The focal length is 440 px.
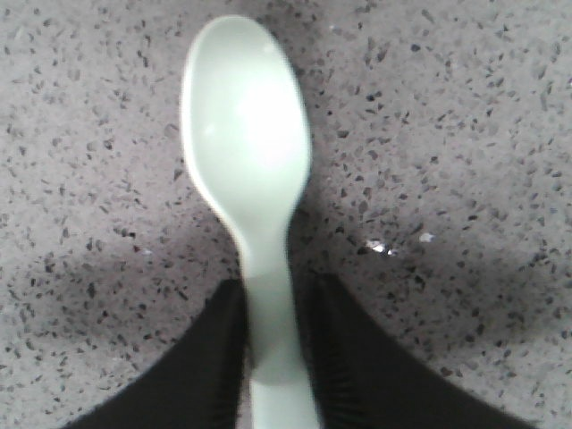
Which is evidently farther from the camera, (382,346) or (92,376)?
(92,376)

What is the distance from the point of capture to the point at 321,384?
9.9 cm

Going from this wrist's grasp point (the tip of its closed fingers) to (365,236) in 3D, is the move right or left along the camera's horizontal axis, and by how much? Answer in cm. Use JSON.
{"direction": "right", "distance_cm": 2.6}

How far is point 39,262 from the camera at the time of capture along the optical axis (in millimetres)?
134

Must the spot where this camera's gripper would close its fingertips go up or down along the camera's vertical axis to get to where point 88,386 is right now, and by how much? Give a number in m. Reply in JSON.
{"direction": "down", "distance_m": 0.029}

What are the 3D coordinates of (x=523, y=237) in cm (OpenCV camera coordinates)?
(7.1, 1.2, 12.9)

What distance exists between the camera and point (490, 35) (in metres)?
0.125

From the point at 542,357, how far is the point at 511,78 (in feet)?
0.270

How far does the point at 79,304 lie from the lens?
5.30 inches

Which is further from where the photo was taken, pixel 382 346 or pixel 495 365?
pixel 495 365

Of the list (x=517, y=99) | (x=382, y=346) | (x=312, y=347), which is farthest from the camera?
(x=517, y=99)

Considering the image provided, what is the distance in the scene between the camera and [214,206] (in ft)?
0.389

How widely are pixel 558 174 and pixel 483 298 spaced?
42 millimetres

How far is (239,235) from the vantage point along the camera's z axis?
0.117 metres

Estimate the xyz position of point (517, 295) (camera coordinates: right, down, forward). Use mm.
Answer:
(71, 29, 131)

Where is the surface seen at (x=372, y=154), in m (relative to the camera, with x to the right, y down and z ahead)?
(0.028, -0.012, 0.129)

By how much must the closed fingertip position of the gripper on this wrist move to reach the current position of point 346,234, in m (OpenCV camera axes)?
(0.020, -0.019, 0.010)

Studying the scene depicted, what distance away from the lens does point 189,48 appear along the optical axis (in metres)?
0.127

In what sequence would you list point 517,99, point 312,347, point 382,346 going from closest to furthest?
point 382,346 < point 312,347 < point 517,99

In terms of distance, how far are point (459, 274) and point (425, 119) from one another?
0.153 feet

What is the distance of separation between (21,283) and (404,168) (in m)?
0.120

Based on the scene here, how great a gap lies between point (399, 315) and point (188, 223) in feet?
0.226

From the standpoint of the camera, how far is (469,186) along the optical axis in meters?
0.129

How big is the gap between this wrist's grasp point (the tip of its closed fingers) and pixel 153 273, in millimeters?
40

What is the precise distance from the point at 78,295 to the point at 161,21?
8.5 centimetres

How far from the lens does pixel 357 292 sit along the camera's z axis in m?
0.132

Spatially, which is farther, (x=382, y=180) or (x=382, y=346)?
(x=382, y=180)
